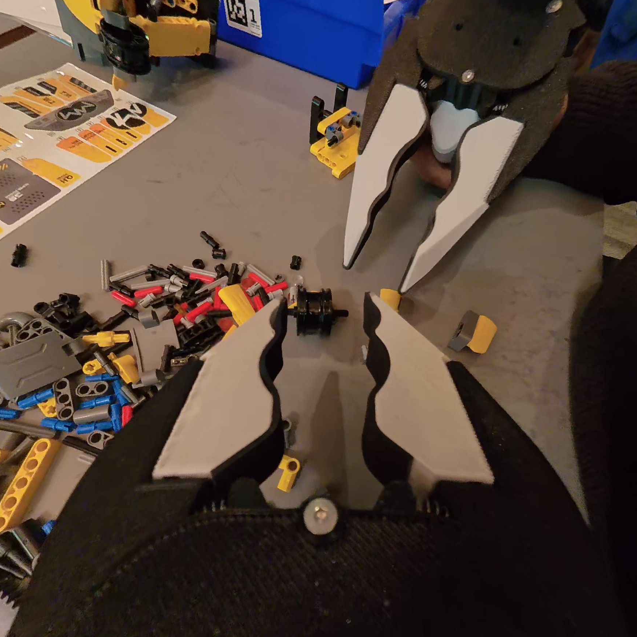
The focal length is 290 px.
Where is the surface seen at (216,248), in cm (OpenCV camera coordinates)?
(-7.1, -4.8, 21.0)

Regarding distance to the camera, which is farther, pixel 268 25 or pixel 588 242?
pixel 268 25

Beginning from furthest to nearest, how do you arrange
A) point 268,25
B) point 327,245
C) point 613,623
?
point 268,25
point 327,245
point 613,623

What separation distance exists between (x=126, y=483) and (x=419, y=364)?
80 mm

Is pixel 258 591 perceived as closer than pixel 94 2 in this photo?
Yes

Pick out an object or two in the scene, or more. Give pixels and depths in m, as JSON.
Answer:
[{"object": "black ribbed wheel hub", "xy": [314, 313], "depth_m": 0.169}, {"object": "grey-and-yellow block", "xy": [473, 332], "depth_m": 0.190}, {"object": "blue bin", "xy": [309, 21], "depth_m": 0.290}]

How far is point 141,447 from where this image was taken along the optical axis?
6.7 centimetres

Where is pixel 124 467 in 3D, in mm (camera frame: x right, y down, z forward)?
(-42, 32, 63)

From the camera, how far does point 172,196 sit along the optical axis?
0.236 metres

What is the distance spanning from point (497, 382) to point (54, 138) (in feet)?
1.257

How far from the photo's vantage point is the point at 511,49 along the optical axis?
0.148 meters

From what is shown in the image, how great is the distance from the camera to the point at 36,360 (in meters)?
0.153

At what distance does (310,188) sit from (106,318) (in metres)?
0.179

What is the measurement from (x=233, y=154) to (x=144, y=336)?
178 mm

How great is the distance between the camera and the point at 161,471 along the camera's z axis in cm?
6.2

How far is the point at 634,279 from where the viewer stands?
0.185 m

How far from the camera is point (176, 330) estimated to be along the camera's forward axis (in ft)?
0.593

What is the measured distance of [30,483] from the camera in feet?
0.453
